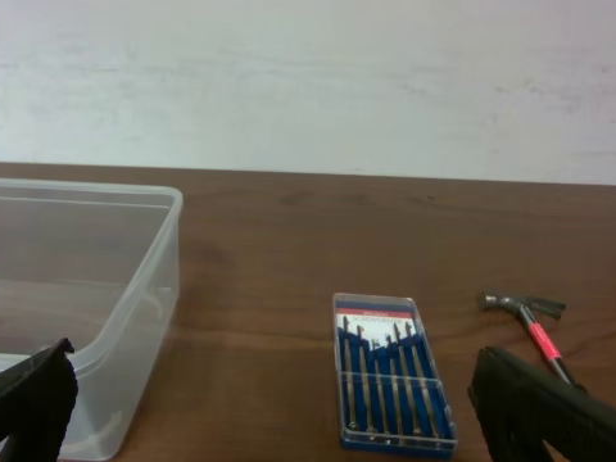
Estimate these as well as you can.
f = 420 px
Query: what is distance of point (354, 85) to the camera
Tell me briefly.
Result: 566 millimetres, roughly.
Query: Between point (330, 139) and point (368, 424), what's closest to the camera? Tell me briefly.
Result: Point (368, 424), by the look of it.
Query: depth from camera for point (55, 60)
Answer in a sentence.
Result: I'd estimate 525 millimetres.
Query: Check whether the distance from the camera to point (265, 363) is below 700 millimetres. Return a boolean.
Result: true
